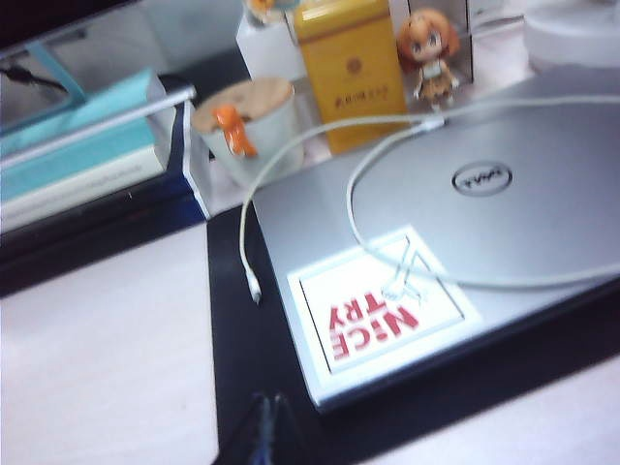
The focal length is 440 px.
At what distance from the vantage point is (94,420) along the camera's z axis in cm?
28.4

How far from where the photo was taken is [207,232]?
418mm

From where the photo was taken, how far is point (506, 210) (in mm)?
290

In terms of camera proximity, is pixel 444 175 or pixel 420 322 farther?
pixel 444 175

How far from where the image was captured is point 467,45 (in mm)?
471

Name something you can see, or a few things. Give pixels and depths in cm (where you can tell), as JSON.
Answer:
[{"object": "black mat", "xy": [243, 350], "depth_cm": 29.0}, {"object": "white cable", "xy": [351, 199]}, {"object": "silver laptop", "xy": [455, 252], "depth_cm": 27.5}]

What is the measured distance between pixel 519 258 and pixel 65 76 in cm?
50.3

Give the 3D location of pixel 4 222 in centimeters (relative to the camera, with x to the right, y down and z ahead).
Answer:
(-30.1, -0.9, 42.8)

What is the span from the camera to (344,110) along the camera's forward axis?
0.43 meters

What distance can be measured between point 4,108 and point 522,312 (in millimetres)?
597

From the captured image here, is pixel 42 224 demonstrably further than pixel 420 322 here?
Yes

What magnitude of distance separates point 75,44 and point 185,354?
476mm

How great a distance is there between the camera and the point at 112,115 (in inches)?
16.96

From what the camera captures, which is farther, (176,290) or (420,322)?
(176,290)

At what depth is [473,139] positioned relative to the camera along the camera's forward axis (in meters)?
0.36

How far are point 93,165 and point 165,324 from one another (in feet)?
0.61

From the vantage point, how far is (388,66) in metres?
0.41

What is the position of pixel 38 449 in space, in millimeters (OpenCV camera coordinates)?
(-175, 138, 277)
